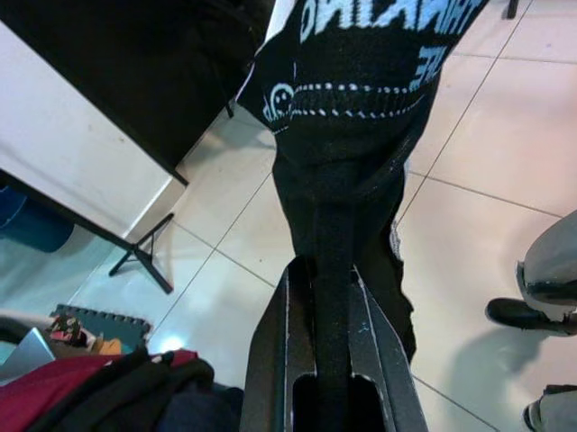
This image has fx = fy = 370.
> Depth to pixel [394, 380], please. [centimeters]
6.6 cm
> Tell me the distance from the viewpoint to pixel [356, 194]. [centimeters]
7.7 cm
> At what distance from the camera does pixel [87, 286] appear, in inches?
54.6 in
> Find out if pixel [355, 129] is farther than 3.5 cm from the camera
yes
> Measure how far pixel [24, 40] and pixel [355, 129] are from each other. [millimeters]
1239 mm
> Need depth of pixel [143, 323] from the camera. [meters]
1.201 m
